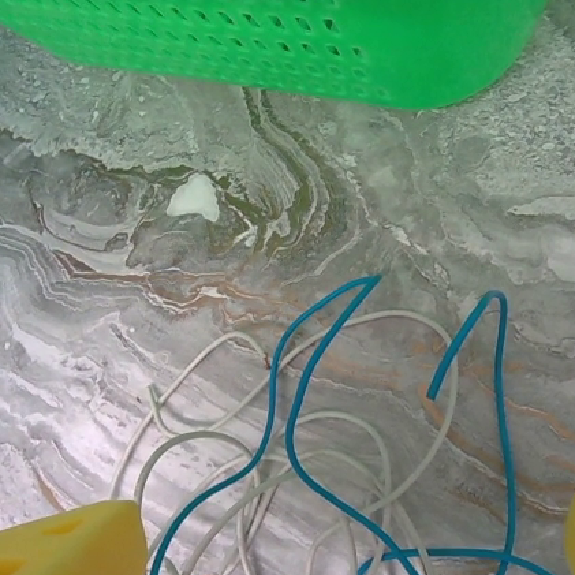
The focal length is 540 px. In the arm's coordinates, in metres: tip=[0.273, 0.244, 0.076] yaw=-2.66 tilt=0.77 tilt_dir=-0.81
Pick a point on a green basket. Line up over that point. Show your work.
Green basket: pixel (403, 49)
Where the gripper would land: (410, 505)
Error right in the image ≈ 0.012 m
Error up in the image ≈ 0.110 m
Image right, in the arm's axes = (cos(yaw), sin(yaw)) = (cos(-2.66), sin(-2.66)) = (-0.886, -0.463)
Image up, in the arm's axes = (-sin(yaw), cos(yaw)) = (0.463, -0.886)
Move = error right × image right + error up × image up = 0.012 × (-0.886, -0.463) + 0.110 × (0.463, -0.886) = (0.040, -0.103) m
New position = tip + move = (0.273, 0.244) + (0.040, -0.103) = (0.313, 0.141) m
Length of the move = √(0.040² + (-0.103)²) = 0.110 m
Lined up already (within 0.02 m)? 0.110 ≥ 0.02, so no
